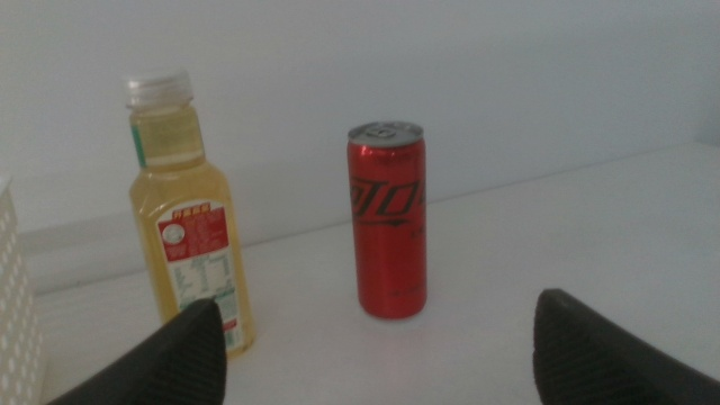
distance camera to pixel (74, 213) (millimetres) = 475
the can at (387, 219)–the juice bottle at (185, 214) distance (millimetres) = 135
Euclidean distance pixel (453, 263) to pixel (466, 42) (millimetres) = 244
